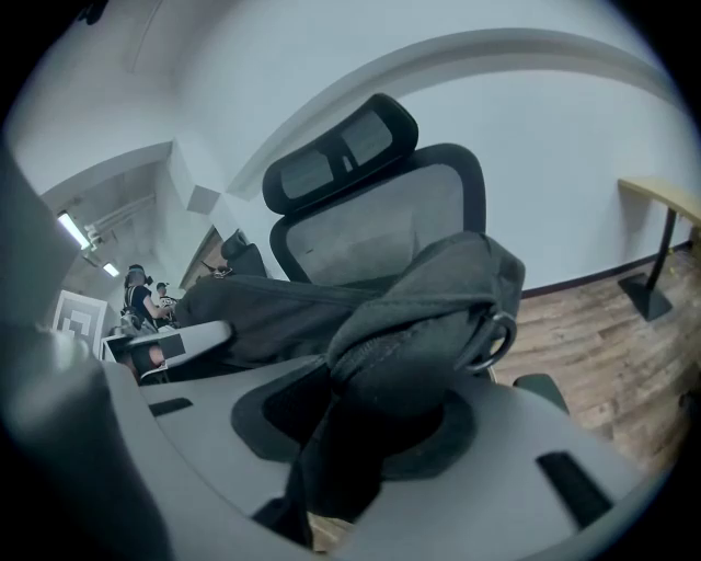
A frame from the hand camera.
Operator: Quick one: depth of the point at (x=443, y=199), in m?
Robot: 0.285 metres
Operator: Please report the distance between the lens and the point at (x=220, y=330). Report lengths in m.
Robot: 0.132 metres
Operator: For the point at (x=292, y=197) and the point at (x=249, y=245), whose distance to the camera is larger?
Robot: the point at (x=249, y=245)
Operator: Does the point at (x=340, y=266) fall at a range of less than 0.6 metres from the camera?
Robot: yes
Operator: Which is nearer in depth, the point at (x=401, y=252) or the point at (x=237, y=224)?
Robot: the point at (x=401, y=252)
Operator: Tell me the distance between the point at (x=292, y=197) and the point at (x=220, y=330). Report lengths in m.
Robot: 0.331 metres
Operator: How far is the point at (x=249, y=245) from the point at (x=443, y=199), in m?
Robot: 1.193 metres
